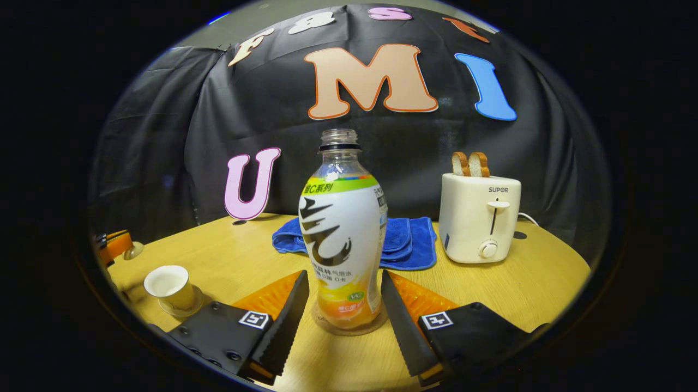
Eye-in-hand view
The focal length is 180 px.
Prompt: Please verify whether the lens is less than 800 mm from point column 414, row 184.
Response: yep

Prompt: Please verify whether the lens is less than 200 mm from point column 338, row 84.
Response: nope

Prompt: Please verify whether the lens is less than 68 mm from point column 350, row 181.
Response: nope

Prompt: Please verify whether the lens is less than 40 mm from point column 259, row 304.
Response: nope

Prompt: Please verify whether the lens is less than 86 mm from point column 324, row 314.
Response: nope

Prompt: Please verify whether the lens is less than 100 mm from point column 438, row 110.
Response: nope

